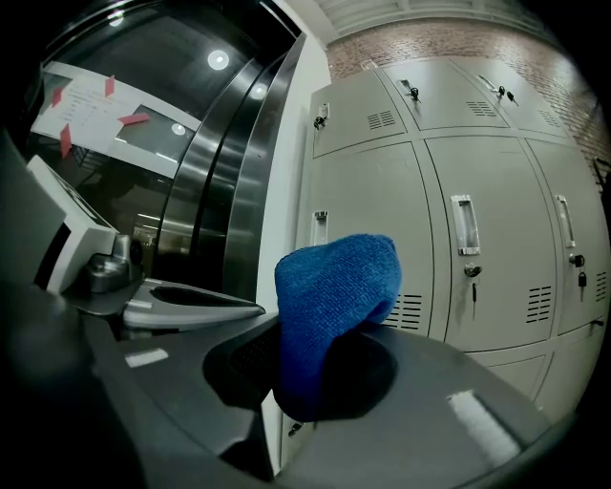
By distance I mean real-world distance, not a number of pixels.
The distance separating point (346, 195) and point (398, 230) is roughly fourteen centimetres.
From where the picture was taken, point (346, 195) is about thirty-one centimetres away.
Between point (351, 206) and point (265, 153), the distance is twenty-four centimetres.
